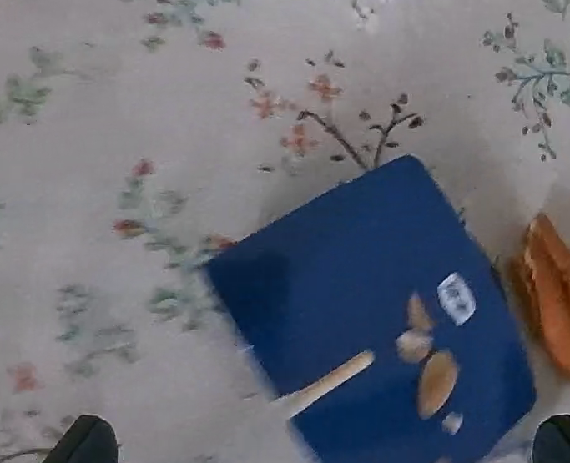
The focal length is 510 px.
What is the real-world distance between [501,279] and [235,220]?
8.9cm

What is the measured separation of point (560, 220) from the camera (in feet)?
0.547

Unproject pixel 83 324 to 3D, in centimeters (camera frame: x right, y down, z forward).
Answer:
(-6.1, 2.7, 14.4)

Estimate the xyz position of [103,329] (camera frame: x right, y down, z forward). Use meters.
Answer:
(-0.054, 0.028, 0.145)

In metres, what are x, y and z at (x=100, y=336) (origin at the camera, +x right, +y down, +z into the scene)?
(-0.055, 0.030, 0.144)

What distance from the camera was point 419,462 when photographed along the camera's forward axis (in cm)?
13.0

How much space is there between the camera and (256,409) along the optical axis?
0.147 meters

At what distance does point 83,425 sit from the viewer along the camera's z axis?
9.4 centimetres

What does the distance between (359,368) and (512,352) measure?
0.160 feet

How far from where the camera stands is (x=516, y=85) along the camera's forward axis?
171mm

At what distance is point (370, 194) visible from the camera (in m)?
0.140

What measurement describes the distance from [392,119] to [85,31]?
107 millimetres

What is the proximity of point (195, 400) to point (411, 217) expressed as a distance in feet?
0.270

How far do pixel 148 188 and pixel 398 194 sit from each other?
7.3 centimetres

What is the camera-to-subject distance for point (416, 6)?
0.170m

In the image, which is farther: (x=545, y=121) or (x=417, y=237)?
(x=545, y=121)

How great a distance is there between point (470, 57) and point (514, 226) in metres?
0.063

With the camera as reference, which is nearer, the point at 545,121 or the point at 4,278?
the point at 4,278

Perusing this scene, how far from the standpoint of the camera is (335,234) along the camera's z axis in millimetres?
137

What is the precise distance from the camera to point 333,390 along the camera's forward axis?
131 millimetres
